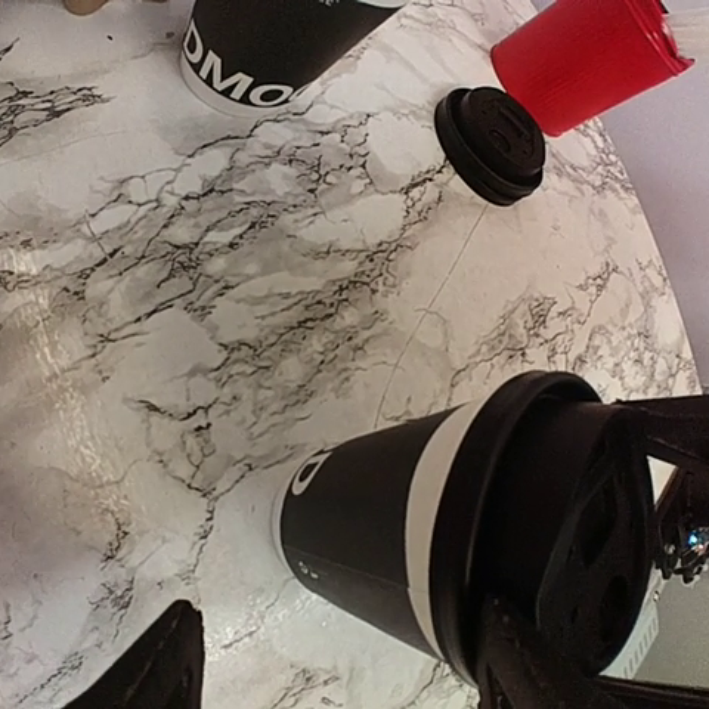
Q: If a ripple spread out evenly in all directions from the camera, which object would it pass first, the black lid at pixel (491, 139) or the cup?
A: the cup
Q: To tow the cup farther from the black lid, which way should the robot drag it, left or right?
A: left
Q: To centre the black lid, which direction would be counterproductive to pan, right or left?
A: left
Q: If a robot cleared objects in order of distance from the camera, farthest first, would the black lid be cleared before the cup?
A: yes
